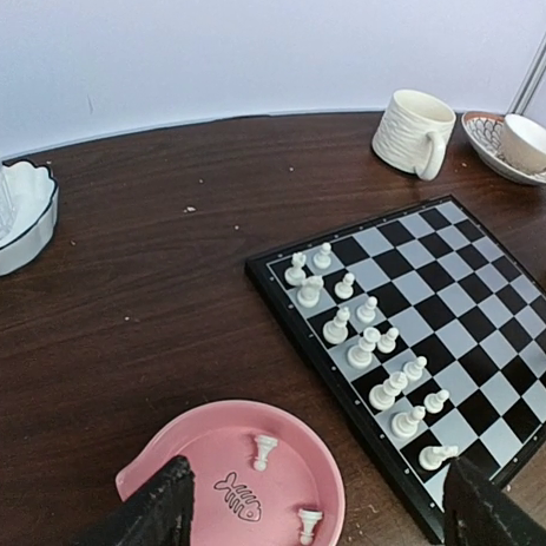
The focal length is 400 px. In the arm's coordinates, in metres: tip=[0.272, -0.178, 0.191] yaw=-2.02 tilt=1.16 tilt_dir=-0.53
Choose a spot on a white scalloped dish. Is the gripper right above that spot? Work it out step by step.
White scalloped dish: pixel (34, 186)
Spot straight below the gripper: (270, 530)
Gap right in the picture ≈ -0.281 m
Gap up in the picture ≈ 0.269 m
Picture right, in the arm's axes = (cos(yaw), sin(yaw)) = (cos(-2.02), sin(-2.02)) = (-0.434, -0.901)
Picture up, in the arm's axes = (-sin(yaw), cos(yaw)) = (0.901, -0.434)
Move = gap right · picture right + gap up · picture up = -0.281 · (-0.434, -0.901) + 0.269 · (0.901, -0.434) = (0.364, 0.136) m
Target = tip + move = (0.272, -0.178) + (0.364, 0.136) = (0.636, -0.042) m
Distance to move = √(0.364² + 0.136²) = 0.389 m
Lined up (within 0.02 m)? 0.389 ≥ 0.02, so no
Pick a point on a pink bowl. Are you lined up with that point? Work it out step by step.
Pink bowl: pixel (215, 434)
Spot straight below the gripper: (270, 530)
Gap right in the picture ≈ -0.042 m
Gap up in the picture ≈ 0.063 m
Picture right, in the arm's axes = (cos(yaw), sin(yaw)) = (cos(-2.02), sin(-2.02)) = (-0.434, -0.901)
Picture up, in the arm's axes = (-sin(yaw), cos(yaw)) = (0.901, -0.434)
Move = gap right · picture right + gap up · picture up = -0.042 · (-0.434, -0.901) + 0.063 · (0.901, -0.434) = (0.075, 0.010) m
Target = tip + move = (0.272, -0.178) + (0.075, 0.010) = (0.347, -0.168) m
Distance to move = √(0.075² + 0.010²) = 0.076 m
Lined up (within 0.02 m)? 0.076 ≥ 0.02, so no
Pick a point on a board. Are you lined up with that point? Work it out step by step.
Board: pixel (466, 309)
Spot straight below the gripper: (270, 530)
Gap right in the picture ≈ 0.171 m
Gap up in the picture ≈ 0.194 m
Picture right, in the arm's axes = (cos(yaw), sin(yaw)) = (cos(-2.02), sin(-2.02)) = (-0.434, -0.901)
Picture up, in the arm's axes = (-sin(yaw), cos(yaw)) = (0.901, -0.434)
Move = gap right · picture right + gap up · picture up = 0.171 · (-0.434, -0.901) + 0.194 · (0.901, -0.434) = (0.101, -0.238) m
Target = tip + move = (0.272, -0.178) + (0.101, -0.238) = (0.373, -0.416) m
Distance to move = √(0.101² + (-0.238)²) = 0.259 m
Lined up (within 0.02 m)? 0.259 ≥ 0.02, so no
